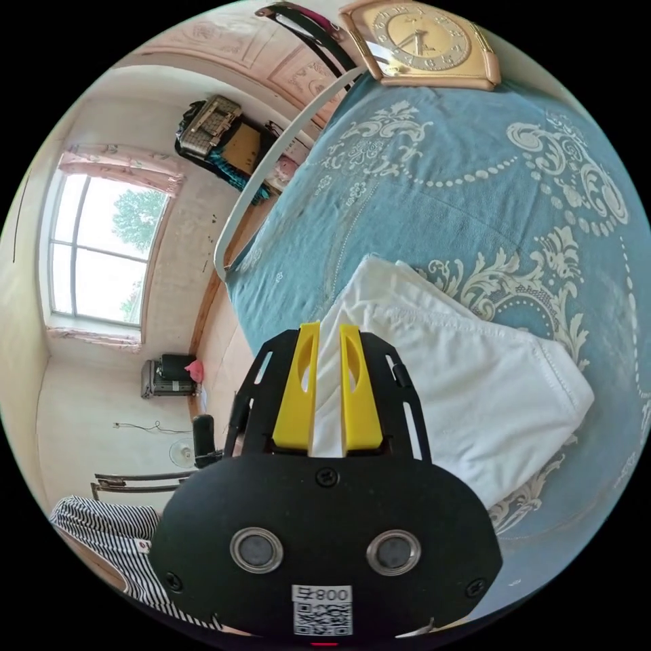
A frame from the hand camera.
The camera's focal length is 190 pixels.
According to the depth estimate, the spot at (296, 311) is 47.9 cm from the camera.
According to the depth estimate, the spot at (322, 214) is 47.1 cm from the camera.
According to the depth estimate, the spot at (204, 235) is 261.4 cm from the camera.
